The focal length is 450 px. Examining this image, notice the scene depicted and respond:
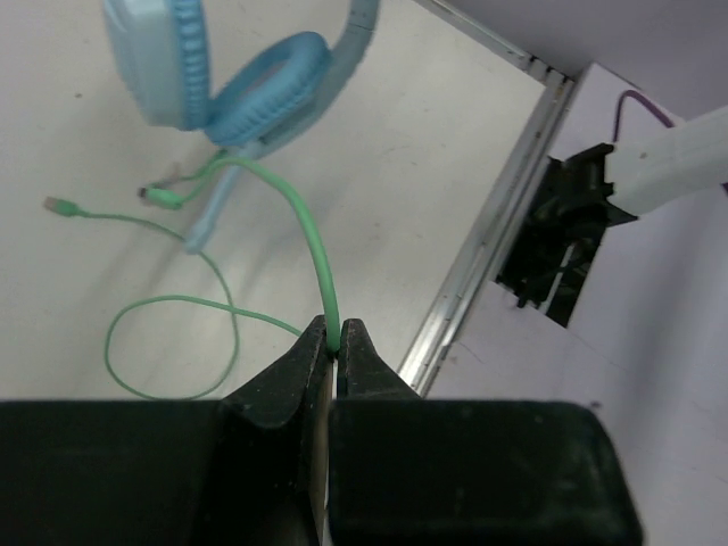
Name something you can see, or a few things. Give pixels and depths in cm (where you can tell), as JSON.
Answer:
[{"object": "worktop", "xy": [421, 149], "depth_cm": 58.4}, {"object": "headphones", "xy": [267, 102], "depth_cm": 31.8}, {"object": "cable", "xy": [321, 256]}, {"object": "plug", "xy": [56, 205], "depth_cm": 47.8}]

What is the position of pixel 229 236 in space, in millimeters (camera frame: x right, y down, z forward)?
(-144, -47, 509)

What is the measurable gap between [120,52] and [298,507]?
1.022 feet

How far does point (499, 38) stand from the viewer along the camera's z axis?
67.4cm

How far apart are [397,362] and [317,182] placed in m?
0.23

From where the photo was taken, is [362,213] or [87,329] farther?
[362,213]

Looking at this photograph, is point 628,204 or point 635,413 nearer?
point 628,204

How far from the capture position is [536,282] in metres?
0.56

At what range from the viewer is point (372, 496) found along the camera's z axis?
0.101 ft

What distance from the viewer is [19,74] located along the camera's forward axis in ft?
1.65

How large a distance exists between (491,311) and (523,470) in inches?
21.34

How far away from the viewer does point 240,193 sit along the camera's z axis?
0.52 meters

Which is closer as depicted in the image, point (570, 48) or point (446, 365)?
point (446, 365)

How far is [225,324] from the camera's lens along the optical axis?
48.6 cm

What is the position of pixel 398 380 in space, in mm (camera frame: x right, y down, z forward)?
(9, 21, 91)

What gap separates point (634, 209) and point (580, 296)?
178 mm

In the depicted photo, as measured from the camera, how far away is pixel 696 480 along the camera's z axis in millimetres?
556

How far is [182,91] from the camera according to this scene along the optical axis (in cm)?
28.8
